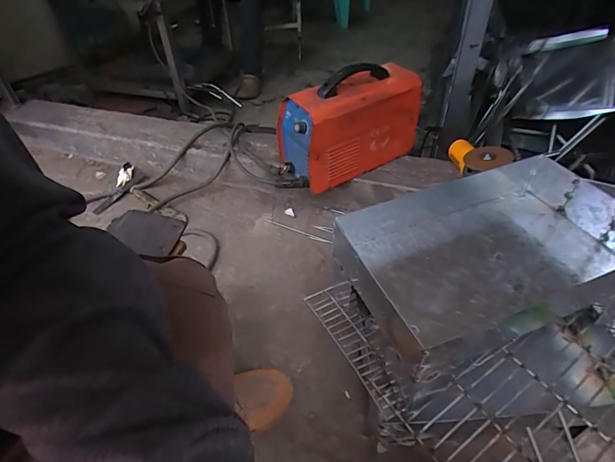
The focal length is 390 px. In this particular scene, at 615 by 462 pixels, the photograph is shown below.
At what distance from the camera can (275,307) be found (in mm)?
835

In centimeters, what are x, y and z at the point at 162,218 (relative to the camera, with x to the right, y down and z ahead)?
(-21.9, -1.9, 58.7)

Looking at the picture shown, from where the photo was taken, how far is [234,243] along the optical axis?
1.009 metres

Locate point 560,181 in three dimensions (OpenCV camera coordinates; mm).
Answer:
(392, -77, 601)

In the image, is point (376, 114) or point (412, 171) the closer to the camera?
point (376, 114)

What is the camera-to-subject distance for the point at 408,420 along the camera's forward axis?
0.492 m

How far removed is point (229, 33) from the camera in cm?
223.3

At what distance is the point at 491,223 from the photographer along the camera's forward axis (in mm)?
604

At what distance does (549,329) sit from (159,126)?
3.604ft

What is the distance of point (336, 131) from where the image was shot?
0.831 meters

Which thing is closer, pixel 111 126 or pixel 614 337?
pixel 614 337

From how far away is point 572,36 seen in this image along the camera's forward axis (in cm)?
126.3

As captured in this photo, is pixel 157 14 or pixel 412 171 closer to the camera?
pixel 412 171

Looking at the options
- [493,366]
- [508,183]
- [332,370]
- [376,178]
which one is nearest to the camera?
[493,366]

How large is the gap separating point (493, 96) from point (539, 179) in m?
1.218

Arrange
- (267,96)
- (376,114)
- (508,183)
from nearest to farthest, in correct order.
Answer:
1. (508,183)
2. (376,114)
3. (267,96)

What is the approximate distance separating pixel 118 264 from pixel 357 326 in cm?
42.7

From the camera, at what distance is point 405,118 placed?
92.3cm

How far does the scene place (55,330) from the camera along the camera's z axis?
0.618 ft

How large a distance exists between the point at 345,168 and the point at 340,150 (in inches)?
2.31

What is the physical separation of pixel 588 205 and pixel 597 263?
8.5cm

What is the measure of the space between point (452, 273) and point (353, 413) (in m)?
0.317

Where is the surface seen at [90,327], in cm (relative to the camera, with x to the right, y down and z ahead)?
(-10.6, 4.7, 19.0)
